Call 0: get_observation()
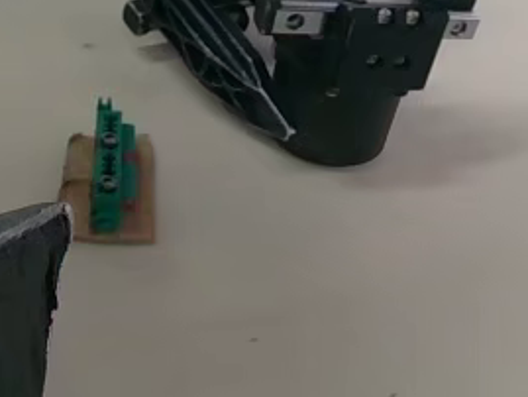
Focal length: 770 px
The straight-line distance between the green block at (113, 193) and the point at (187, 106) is 6.7 cm.
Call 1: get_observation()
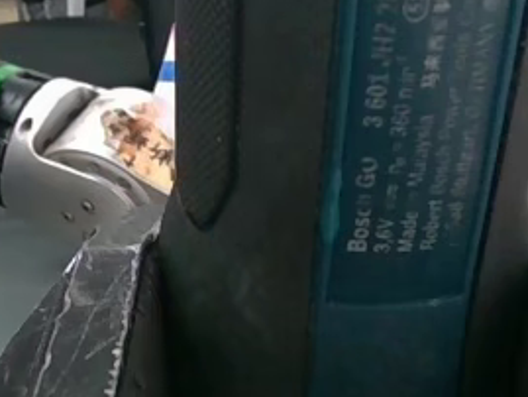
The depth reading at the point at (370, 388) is 7.3 cm.
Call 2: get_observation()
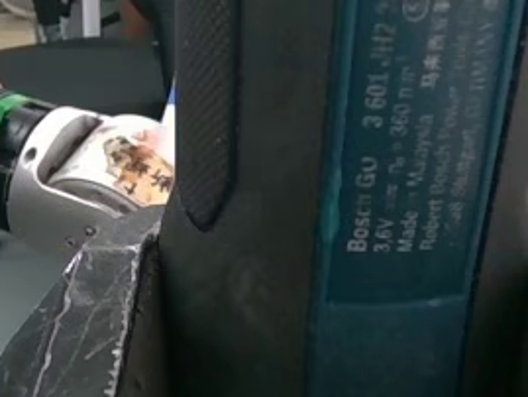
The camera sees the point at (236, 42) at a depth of 6.2 cm.
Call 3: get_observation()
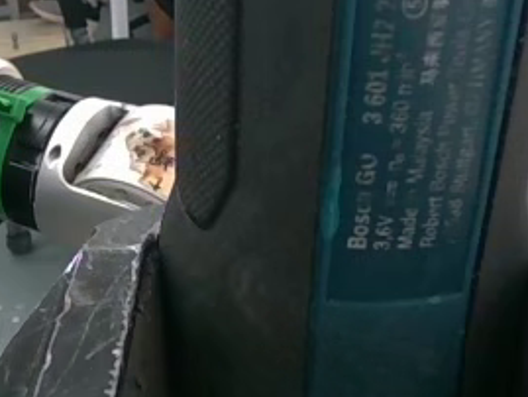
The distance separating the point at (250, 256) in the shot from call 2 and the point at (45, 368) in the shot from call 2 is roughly 1.9 cm.
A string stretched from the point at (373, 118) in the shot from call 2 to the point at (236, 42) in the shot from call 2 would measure 1.3 cm.
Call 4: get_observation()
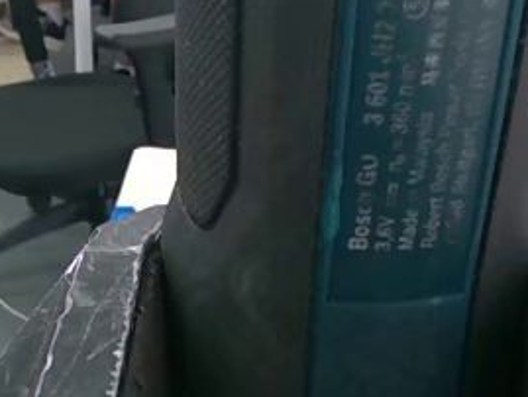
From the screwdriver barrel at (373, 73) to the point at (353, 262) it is 1.6 cm.
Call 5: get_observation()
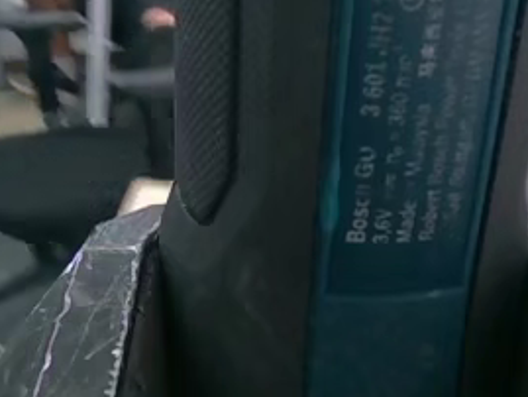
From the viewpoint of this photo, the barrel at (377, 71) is 6.0 cm away.
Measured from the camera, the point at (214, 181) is 6.7 cm away.
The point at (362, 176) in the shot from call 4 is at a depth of 6.2 cm.
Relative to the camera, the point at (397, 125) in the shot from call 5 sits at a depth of 6.2 cm.
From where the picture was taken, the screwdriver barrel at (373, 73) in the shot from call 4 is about 5.9 cm away.
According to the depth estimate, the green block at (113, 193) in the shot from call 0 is 22.8 cm from the camera.
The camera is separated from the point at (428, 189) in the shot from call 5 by 6.4 cm.
